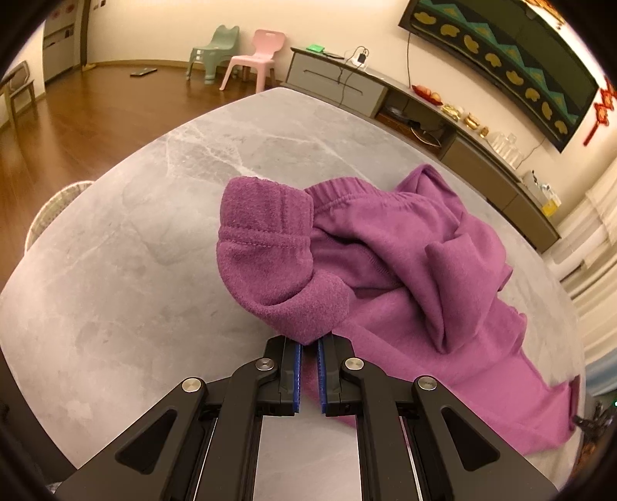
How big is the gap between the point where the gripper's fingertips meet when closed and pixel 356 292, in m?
0.062

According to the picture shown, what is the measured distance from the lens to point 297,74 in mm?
1151

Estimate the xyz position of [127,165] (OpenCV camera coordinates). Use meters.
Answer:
(-0.208, -0.105, 0.207)

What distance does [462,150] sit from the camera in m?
1.057

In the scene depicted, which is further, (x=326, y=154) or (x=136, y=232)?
(x=326, y=154)

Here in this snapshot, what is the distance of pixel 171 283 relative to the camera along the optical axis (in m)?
0.159

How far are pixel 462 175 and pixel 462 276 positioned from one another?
1411mm

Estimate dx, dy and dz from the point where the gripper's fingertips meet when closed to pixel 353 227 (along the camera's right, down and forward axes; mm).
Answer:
(35, -54, 38)

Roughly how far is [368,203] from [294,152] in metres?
0.165

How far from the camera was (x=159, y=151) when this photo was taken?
0.758 ft

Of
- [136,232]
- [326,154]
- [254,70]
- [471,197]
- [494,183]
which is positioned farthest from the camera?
[254,70]

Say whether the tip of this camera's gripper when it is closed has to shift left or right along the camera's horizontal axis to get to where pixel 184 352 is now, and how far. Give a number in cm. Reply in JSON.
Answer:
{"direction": "left", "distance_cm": 8.1}

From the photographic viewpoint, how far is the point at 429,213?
204mm

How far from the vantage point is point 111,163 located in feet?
2.417

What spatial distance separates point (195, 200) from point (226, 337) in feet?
0.439

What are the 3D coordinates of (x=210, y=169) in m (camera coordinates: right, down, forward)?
(-0.104, -0.094, 0.235)

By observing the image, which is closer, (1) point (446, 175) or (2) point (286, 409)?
(2) point (286, 409)

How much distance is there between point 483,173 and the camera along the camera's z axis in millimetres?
1073

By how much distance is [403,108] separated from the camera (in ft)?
4.028

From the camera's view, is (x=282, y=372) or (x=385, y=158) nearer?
(x=282, y=372)

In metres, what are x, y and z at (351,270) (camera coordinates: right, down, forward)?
(0.034, 0.011, 0.173)

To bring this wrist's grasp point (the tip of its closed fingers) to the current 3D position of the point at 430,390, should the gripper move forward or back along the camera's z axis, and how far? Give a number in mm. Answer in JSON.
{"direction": "back", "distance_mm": 71}

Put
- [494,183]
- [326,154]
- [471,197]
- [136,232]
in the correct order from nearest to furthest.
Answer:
[136,232]
[326,154]
[471,197]
[494,183]

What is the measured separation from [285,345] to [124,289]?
142mm

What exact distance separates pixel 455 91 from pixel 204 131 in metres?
1.624

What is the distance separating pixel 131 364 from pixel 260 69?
172.1cm

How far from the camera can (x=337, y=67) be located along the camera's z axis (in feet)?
3.391
